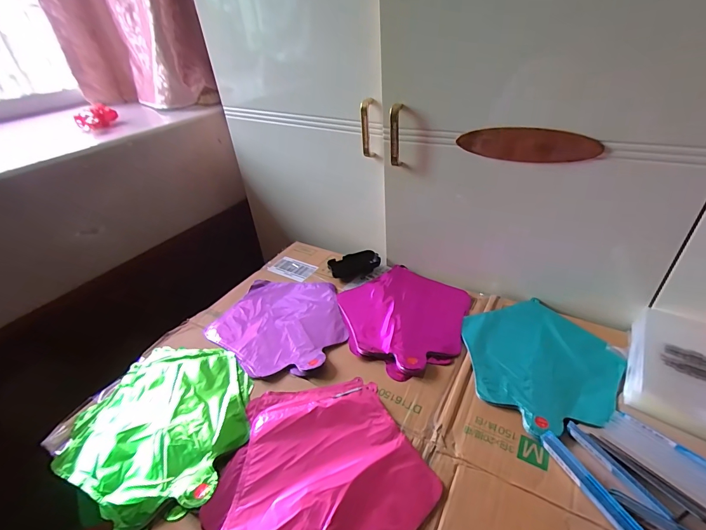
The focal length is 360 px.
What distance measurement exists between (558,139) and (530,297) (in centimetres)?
28.9

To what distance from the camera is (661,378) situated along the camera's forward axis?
47.5 cm

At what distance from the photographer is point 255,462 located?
0.44 m

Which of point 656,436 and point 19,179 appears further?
point 19,179

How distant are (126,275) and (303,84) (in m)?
1.18

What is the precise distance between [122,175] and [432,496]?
993 mm

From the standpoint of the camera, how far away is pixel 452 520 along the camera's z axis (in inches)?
15.10

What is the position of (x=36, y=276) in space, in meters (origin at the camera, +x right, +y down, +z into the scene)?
(-0.684, 0.025, 0.768)

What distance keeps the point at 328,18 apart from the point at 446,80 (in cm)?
131.9

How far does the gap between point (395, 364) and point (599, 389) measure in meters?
0.28

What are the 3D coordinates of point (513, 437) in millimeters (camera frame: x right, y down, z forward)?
(203, 218, 450)

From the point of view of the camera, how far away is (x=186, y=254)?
0.99 m

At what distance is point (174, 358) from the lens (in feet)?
1.96

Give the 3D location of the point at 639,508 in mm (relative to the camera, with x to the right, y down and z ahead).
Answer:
(285, 243, 354)

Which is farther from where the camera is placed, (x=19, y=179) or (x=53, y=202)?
(x=53, y=202)

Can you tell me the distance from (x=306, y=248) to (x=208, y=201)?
1.702 feet

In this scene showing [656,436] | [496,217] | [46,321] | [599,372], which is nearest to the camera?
[656,436]

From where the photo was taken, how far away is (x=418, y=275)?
2.432 feet

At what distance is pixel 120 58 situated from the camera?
141.2 cm

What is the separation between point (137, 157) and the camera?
0.94m

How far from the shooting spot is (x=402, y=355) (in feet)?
1.84

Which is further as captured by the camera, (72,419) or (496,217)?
(496,217)

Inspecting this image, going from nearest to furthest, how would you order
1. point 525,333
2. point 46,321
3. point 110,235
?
point 525,333, point 46,321, point 110,235
